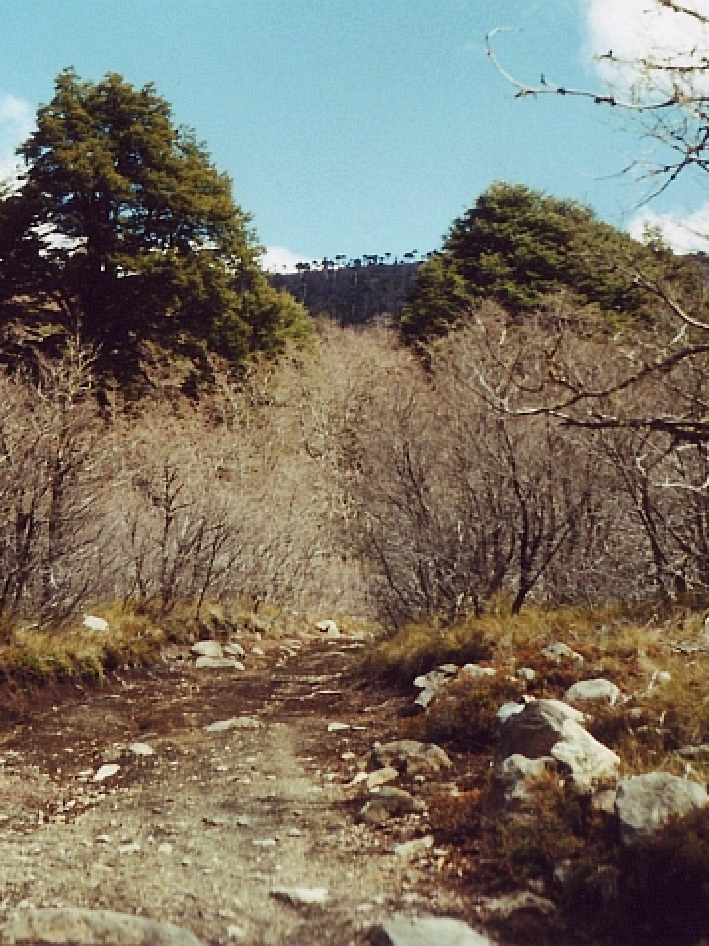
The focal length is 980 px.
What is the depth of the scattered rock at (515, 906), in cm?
447.7
